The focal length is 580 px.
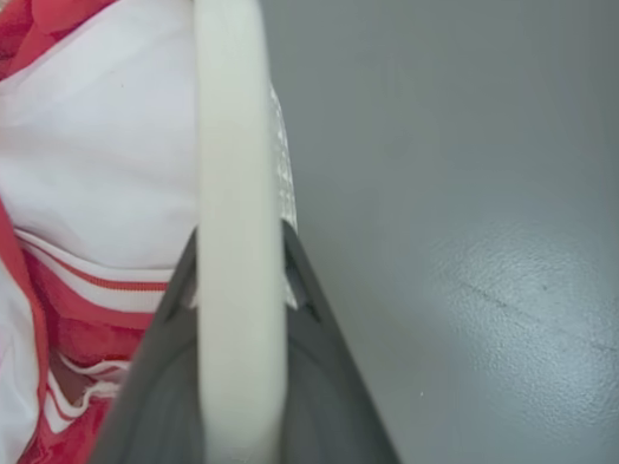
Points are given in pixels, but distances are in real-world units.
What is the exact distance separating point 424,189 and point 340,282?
0.151 ft

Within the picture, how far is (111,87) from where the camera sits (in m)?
0.166

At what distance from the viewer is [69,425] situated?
0.182m

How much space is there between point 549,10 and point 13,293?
20.3 cm

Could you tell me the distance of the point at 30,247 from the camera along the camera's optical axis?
0.567 ft

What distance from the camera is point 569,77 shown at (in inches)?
8.27

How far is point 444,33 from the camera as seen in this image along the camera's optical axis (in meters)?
0.214

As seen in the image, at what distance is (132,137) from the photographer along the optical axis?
0.168 metres

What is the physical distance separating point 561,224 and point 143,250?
0.468ft

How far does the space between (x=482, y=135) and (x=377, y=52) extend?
4.8 cm

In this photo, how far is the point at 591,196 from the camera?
0.695ft

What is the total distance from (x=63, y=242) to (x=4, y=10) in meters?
0.080

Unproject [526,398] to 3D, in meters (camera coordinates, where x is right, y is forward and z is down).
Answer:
(0.075, 0.220, 0.058)

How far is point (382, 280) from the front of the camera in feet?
0.728

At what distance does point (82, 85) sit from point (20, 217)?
4.5 centimetres

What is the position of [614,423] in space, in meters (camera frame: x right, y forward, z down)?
(0.103, 0.217, 0.065)

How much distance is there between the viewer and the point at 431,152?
21.7 cm

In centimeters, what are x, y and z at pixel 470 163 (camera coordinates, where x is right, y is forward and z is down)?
(5.7, 21.6, -2.5)
